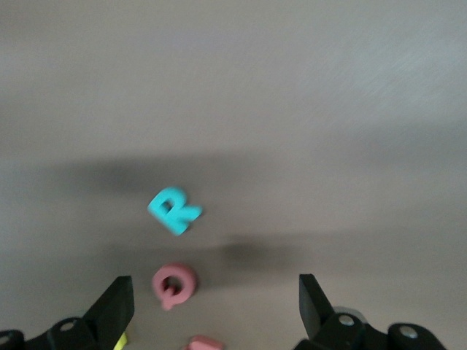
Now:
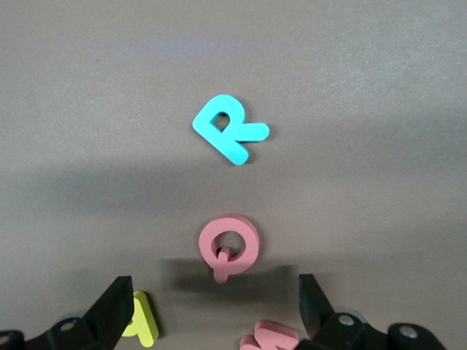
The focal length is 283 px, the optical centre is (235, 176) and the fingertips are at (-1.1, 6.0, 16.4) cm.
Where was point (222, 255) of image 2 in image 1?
[168, 291]
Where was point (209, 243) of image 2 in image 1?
[159, 283]
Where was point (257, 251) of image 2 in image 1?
[191, 289]
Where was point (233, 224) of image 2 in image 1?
[176, 270]
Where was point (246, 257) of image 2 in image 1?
[185, 292]
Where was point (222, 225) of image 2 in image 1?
[169, 271]
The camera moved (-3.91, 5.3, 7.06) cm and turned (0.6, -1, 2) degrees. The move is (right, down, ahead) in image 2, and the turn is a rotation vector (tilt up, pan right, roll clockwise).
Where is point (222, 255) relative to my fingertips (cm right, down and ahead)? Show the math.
Same point in image 1: (168, 291)
Lens distortion: small
Without the rotation = (168, 291) rotated by (-0.6, 1, -2) degrees = (177, 296)
Disparity in x = 177 - 222 = -45 px
Pixels from centre = 177 - 235 = -58 px
Depth = (focal length * move right - pixels from centre * move ahead) / disparity = (283 * (-3.91) - (-58) * 7.06) / (-45) = (-1106.53 - (-409.48)) / (-45) = -697.05 / (-45) = 15.5 cm
Right of the camera = (x - centre x) * depth / focal length = (222 - 235) * 15.5 / 283 = -0.7 cm
Down from the camera = (y - centre y) * depth / focal length = (255 - 176) * 15.5 / 283 = 4.3 cm
Offset = (right, down, depth) - fingertips = (-0.7, 4.3, 15.5) - (-1.1, 6.0, 16.4) = (0.4, -1.7, -0.9) cm
Between the fingers? maybe
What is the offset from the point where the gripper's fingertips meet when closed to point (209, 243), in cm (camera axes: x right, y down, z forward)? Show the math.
Same point in image 1: (159, 283)
Lens distortion: small
Without the rotation = (159, 283) rotated by (-0.6, 1, -2) degrees = (168, 288)
Disparity in y = 288 - 243 = 45 px
Pixels from centre = 288 - 176 = 112 px
Depth = (focal length * move down - pixels from centre * move ahead) / disparity = (283 * 5.3 - 112 * 7.06) / 45 = (1499.9 - 790.72) / 45 = 709.18 / 45 = 15.8 cm
Right of the camera = (x - centre x) * depth / focal length = (209 - 235) * 15.8 / 283 = -1.5 cm
Down from the camera = (y - centre y) * depth / focal length = (243 - 176) * 15.8 / 283 = 3.7 cm
Offset = (right, down, depth) - fingertips = (-1.5, 3.7, 15.8) - (-1.1, 6.0, 16.4) = (-0.4, -2.3, -0.6) cm
Between the fingers? no
